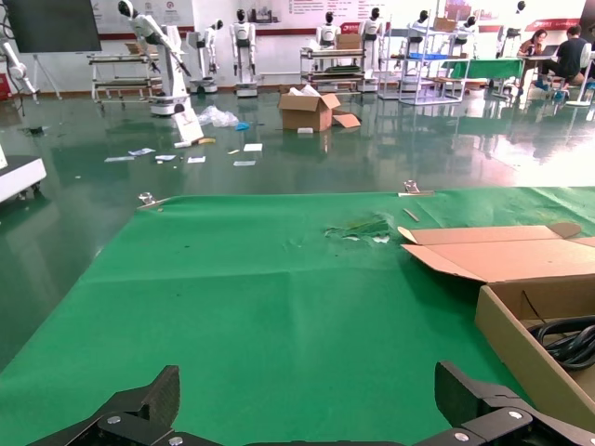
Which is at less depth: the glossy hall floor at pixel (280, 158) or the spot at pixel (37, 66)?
the glossy hall floor at pixel (280, 158)
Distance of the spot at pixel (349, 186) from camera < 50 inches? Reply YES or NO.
NO
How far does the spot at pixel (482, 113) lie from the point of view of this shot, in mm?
4537 millimeters
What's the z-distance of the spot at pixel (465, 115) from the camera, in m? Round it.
4.46 meters
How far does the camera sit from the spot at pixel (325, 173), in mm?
2978 millimeters
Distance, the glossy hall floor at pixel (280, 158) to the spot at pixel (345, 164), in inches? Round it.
23 inches
